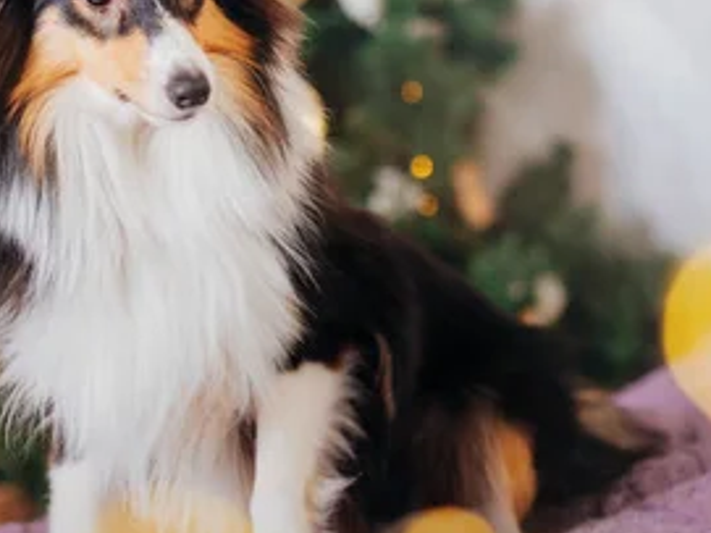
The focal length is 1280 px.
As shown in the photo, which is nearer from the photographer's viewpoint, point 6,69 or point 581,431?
point 6,69

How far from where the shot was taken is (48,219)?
1.51 meters

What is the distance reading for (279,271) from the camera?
1547 mm

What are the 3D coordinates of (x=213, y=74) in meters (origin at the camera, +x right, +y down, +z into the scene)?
(-0.17, -0.23, 1.53)

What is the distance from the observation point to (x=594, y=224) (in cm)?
300

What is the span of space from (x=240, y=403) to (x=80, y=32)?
0.49m

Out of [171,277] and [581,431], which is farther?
[581,431]

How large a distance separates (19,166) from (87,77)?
140mm

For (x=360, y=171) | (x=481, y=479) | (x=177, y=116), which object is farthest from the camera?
(x=360, y=171)

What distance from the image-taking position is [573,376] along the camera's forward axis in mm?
2104

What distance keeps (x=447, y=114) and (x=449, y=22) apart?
280mm

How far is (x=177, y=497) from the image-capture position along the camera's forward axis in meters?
1.66

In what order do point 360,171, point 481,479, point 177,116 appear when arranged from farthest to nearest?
point 360,171 → point 481,479 → point 177,116

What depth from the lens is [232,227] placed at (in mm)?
1538

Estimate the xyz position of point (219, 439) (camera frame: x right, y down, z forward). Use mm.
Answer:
(-172, 218, 1602)

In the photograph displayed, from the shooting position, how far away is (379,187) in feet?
9.03

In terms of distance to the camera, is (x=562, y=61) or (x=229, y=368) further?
(x=562, y=61)

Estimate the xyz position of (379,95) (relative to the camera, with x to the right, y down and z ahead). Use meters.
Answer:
(0.05, -0.38, 2.82)

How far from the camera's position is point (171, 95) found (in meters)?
1.43

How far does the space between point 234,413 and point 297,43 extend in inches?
19.8

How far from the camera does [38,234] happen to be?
1526 mm

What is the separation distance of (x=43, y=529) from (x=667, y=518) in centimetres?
93

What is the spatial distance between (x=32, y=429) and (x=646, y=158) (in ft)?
6.01
